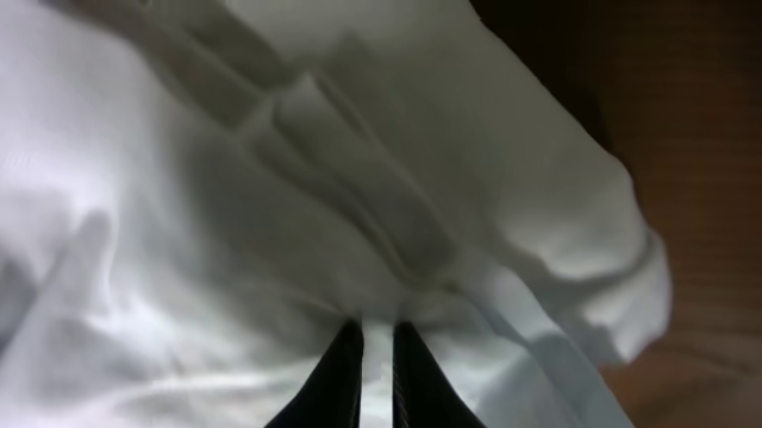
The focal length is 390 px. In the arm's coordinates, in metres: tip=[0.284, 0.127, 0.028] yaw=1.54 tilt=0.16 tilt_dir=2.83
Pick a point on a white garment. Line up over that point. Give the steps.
White garment: pixel (393, 190)
Spot straight below the gripper: (373, 302)
Gap right in the image ≈ 0.007 m
Gap up in the image ≈ 0.033 m
Image right, in the arm's axes = (cos(yaw), sin(yaw)) = (cos(1.54), sin(1.54)) = (0.031, 1.000)
Image up, in the arm's axes = (-sin(yaw), cos(yaw)) = (-1.000, 0.031)
Move = gap right * image right + gap up * image up = 0.007 * (0.031, 1.000) + 0.033 * (-1.000, 0.031) = (-0.033, 0.008) m
Target = tip + move = (0.284, 0.127) + (-0.033, 0.008) = (0.251, 0.135) m
Length of the move = sqrt((-0.033)^2 + 0.008^2) = 0.034 m
Already lined up (within 0.02 m)? 0.034 >= 0.02, so no
